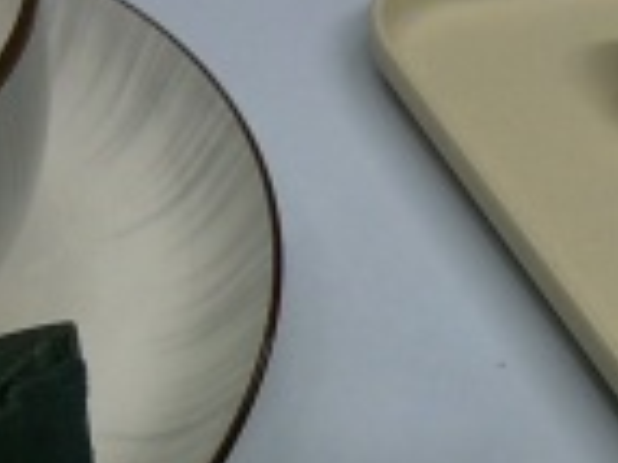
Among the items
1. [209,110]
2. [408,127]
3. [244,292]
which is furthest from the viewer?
[408,127]

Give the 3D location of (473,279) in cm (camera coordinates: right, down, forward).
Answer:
(3.6, 1.0, 20.4)

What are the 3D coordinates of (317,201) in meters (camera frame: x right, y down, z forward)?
(0.003, -0.006, 0.215)

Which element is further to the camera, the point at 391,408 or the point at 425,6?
the point at 425,6

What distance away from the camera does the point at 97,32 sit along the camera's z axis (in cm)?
20.5

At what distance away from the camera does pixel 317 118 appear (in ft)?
0.769

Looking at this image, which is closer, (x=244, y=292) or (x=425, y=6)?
(x=244, y=292)

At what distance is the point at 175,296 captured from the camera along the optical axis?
0.558 feet

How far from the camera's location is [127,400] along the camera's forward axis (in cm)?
15.8

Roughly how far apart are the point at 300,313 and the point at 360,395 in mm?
23

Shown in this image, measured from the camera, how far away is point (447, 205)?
0.717 feet

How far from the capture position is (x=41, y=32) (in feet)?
0.453

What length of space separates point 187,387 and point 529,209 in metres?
0.099

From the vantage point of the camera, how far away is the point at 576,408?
18.2 centimetres

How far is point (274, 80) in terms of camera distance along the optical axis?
0.796 feet

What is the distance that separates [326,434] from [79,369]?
0.093 m

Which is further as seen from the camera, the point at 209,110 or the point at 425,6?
the point at 425,6

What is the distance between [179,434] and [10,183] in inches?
1.73

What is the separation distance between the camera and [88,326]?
0.175 metres

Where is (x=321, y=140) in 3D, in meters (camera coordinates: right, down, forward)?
(0.004, -0.021, 0.229)

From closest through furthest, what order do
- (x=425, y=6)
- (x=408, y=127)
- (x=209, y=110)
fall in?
(x=209, y=110)
(x=408, y=127)
(x=425, y=6)

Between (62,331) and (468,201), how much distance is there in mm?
148

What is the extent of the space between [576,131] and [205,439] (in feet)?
0.460
